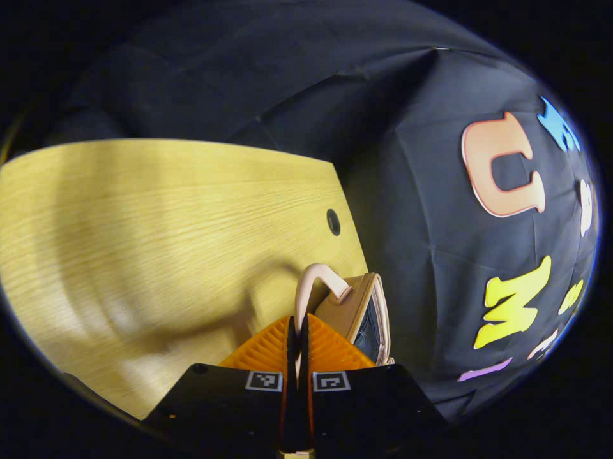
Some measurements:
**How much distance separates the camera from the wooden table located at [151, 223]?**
About 11.3cm from the camera.

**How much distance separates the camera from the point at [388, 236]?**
About 47.5cm from the camera.

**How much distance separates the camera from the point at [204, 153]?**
About 16.6cm from the camera.

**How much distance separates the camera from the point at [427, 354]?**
About 47.3cm from the camera.

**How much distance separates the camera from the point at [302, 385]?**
About 6.3cm from the camera.

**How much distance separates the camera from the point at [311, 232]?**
About 30.8cm from the camera.

